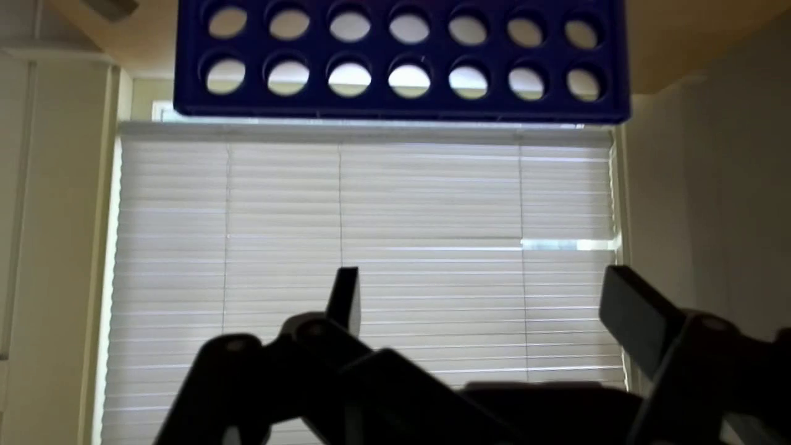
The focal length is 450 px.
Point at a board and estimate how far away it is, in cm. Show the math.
Position in the image: (401, 107)
Opposite edges: (175, 62), (628, 62)
Apparent span = 628 - 175 = 453 px
Real span ~ 25.7 cm
Depth = focal length * real span / apparent span = 450 * 25.7 / 453 = 25.5 cm
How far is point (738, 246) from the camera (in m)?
0.79
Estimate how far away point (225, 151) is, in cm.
78.2
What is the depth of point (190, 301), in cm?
74.8
